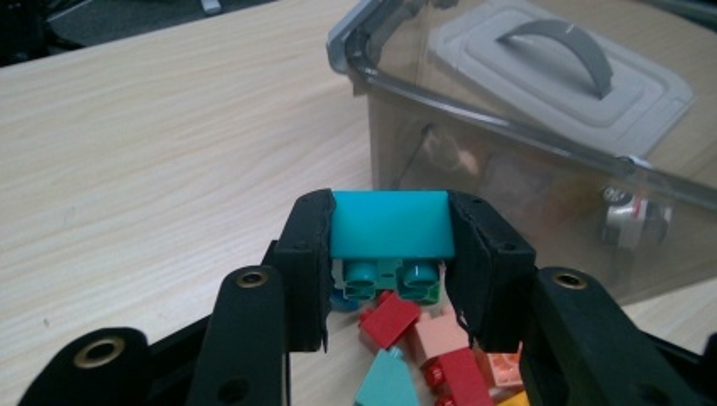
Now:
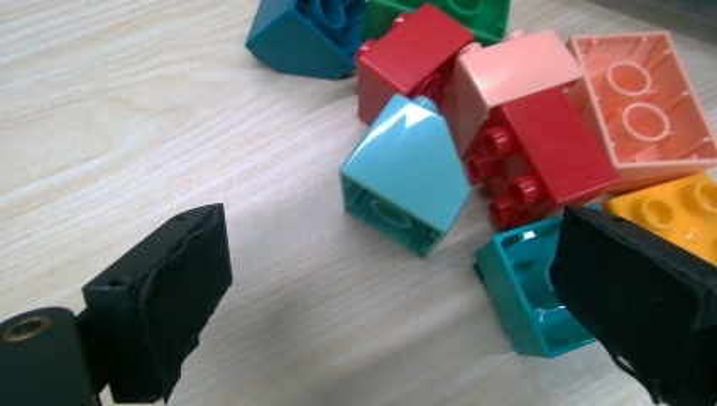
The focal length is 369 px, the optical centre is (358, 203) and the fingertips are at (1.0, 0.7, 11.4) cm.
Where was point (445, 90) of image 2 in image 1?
[408, 337]
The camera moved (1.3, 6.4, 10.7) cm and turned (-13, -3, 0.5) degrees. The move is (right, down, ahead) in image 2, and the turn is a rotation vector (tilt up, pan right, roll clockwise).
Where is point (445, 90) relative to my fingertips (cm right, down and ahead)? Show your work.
In image 1: (408, 337)
Lens distortion: small
With the camera's turn undone = (408, 337) rotated by (13, 3, -0.5) degrees = (425, 248)
Shift in y = 248 - 90 = 158 px
Pixels from centre = 248 - 203 = 45 px
Depth = (focal length * move down - pixels from centre * move ahead) / shift = (369 * 6.4 - 45 * 10.7) / 158 = (2361.6 - 481.5) / 158 = 1880.1 / 158 = 11.9 cm
Right of the camera = (x - centre x) * depth / focal length = (445 - 358) * 11.9 / 369 = 2.8 cm
Down from the camera = (y - centre y) * depth / focal length = (90 - 203) * 11.9 / 369 = -3.6 cm
From the fingertips = (right, down, depth) - fingertips = (2.8, -3.6, 11.9) - (1.0, 0.7, 11.4) = (1.8, -4.3, 0.5) cm
Is that point where the fingertips would close? no
